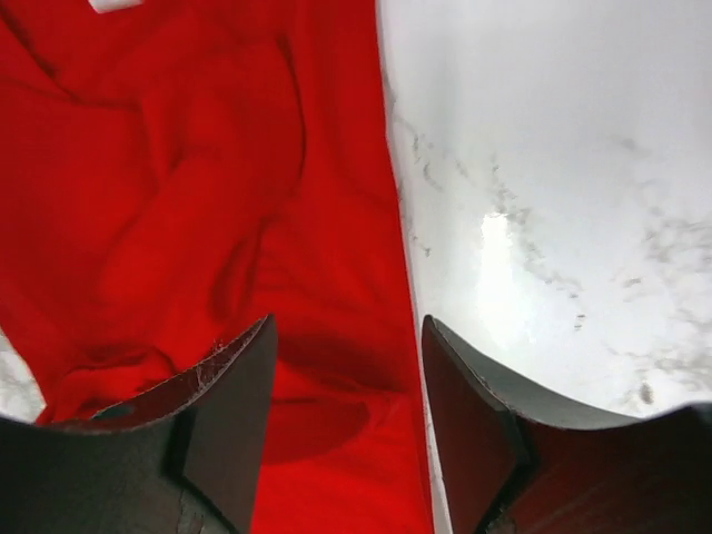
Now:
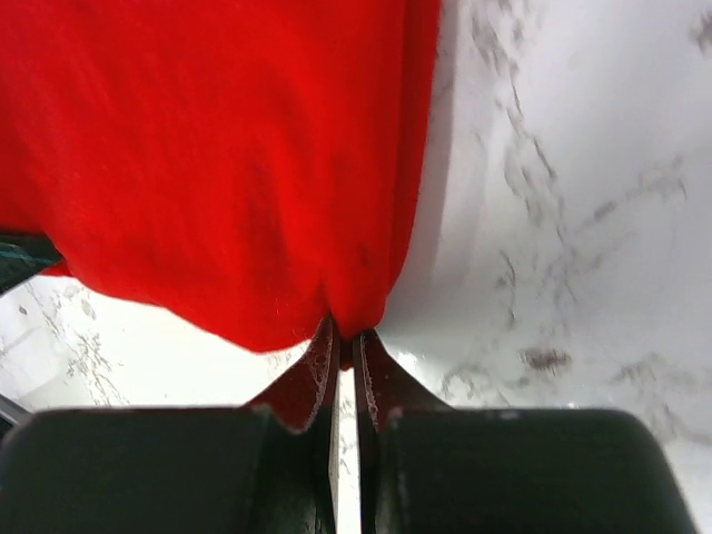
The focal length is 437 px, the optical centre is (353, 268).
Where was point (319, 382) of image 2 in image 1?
on the gripper
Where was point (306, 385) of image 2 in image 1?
on the gripper
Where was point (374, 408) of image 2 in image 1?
on the gripper
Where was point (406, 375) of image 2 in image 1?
on the gripper
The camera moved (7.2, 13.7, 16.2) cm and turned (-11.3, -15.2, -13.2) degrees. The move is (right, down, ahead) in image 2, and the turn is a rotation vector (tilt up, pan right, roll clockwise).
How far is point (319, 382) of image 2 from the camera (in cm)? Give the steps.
Same point in image 1: it moves with the camera, so can't triangulate
Depth ≈ 9.1 cm
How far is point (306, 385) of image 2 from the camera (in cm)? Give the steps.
Same point in image 1: it moves with the camera, so can't triangulate
Depth ≈ 8.9 cm
